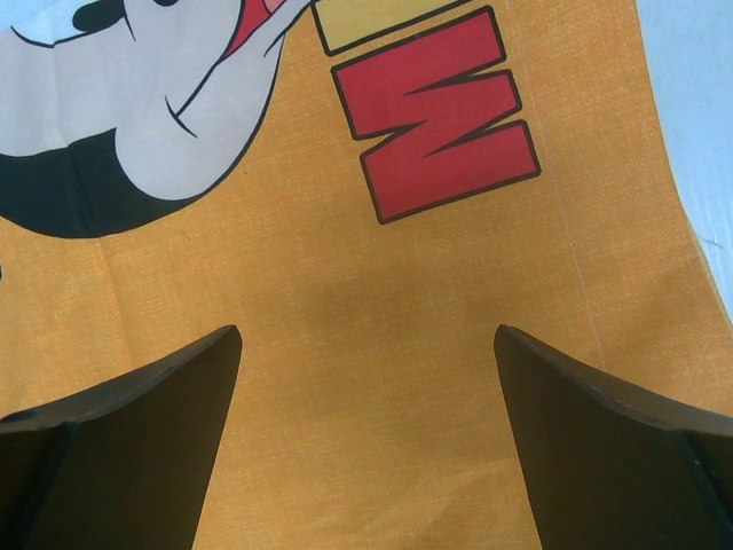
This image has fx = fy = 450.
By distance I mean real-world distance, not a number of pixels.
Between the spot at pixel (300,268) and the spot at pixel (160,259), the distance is 7.9 cm.
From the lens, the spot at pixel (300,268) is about 21.8 cm away.
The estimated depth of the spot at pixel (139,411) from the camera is 8.6 cm.
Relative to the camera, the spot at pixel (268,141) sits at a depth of 21.9 cm.
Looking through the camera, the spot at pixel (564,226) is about 18.8 cm away.
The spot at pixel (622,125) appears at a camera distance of 18.2 cm.
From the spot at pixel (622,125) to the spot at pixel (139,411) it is 19.9 cm.
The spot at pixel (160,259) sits 23.6 cm from the camera.
